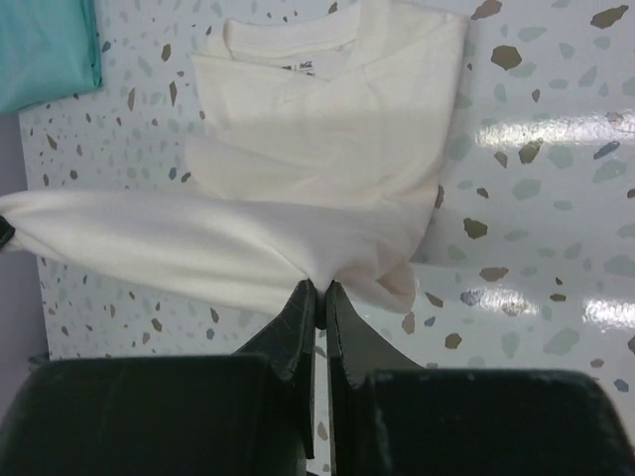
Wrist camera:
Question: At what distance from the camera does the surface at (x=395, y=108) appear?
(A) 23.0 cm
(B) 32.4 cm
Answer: B

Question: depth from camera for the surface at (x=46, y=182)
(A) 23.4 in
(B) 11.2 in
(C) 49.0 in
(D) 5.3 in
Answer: A

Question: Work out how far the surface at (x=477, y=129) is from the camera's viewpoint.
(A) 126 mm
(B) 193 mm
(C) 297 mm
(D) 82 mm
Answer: C

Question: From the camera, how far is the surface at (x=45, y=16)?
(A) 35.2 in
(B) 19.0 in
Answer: B

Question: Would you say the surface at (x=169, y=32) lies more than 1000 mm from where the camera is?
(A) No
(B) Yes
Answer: A

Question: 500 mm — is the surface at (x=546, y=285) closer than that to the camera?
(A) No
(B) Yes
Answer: B

